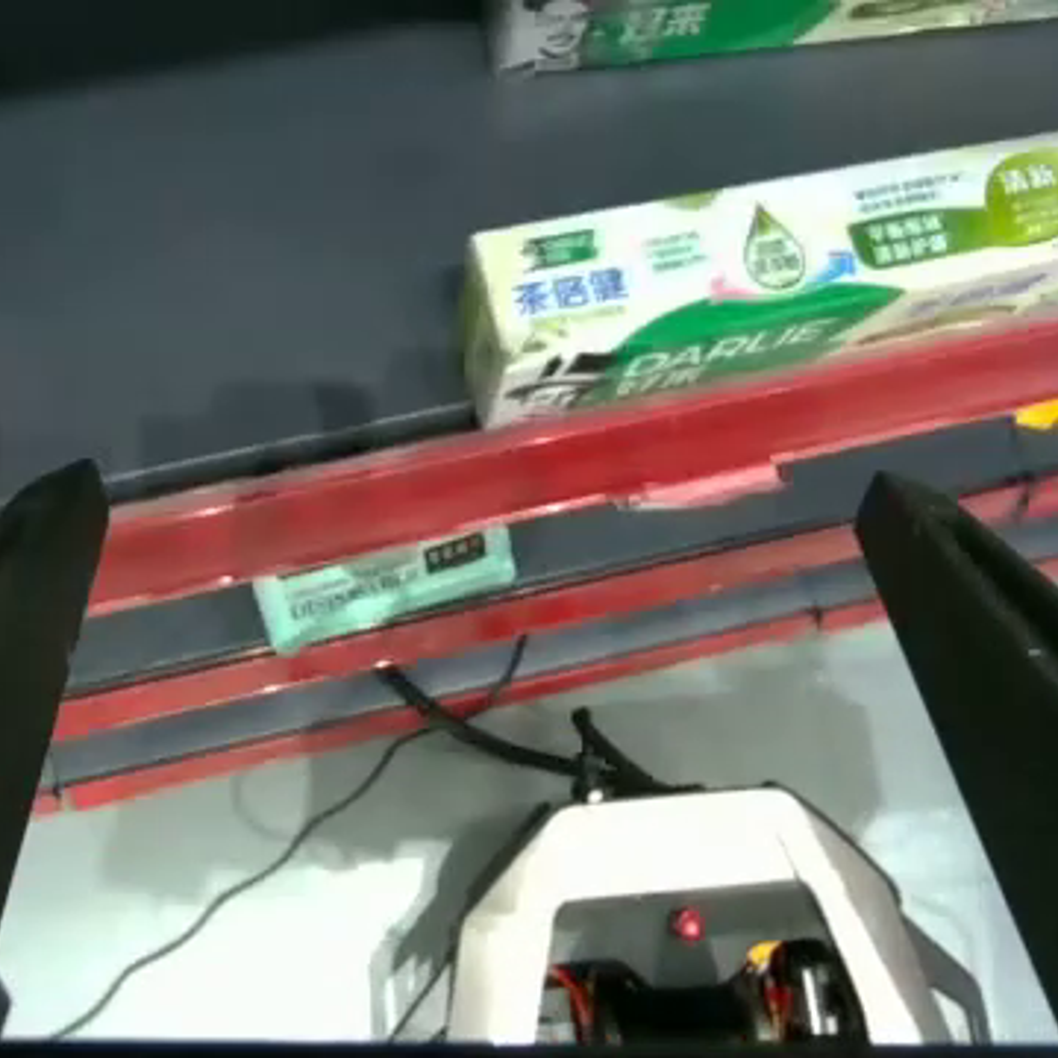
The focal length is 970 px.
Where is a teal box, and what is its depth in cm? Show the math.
Location: (336, 601)
Edge pixels: (264, 618), (514, 563)
Size in the image = √((514 − 264)² + (618 − 563)²) = 256 px
Real size ≈ 17.5 cm
Distance from the camera = focal length × real size ÷ size in the image = 970 × 17.5 ÷ 256 = 66.3 cm
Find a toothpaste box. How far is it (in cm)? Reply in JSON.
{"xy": [753, 280], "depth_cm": 25.3}
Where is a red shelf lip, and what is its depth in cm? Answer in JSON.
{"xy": [198, 542], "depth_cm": 29.3}
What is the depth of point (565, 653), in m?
1.101
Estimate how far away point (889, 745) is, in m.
1.207
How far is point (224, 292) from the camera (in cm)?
29.6
